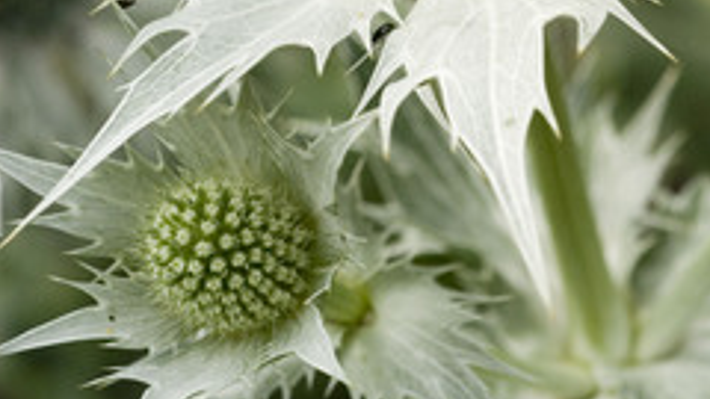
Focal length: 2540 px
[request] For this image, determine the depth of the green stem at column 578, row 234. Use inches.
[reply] approximately 10 inches
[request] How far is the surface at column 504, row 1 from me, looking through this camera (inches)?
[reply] approximately 9 inches
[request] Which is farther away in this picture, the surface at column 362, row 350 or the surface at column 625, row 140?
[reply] the surface at column 625, row 140
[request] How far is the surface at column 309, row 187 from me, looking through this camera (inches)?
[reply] approximately 9 inches
